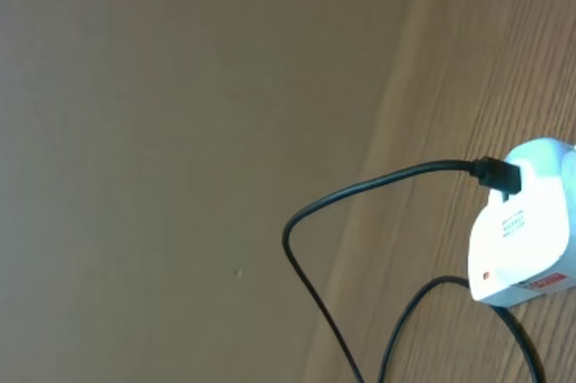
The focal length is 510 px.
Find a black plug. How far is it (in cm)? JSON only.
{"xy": [500, 174], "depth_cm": 23.8}
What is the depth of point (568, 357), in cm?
26.6
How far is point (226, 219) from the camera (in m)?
0.623
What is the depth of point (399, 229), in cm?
50.1
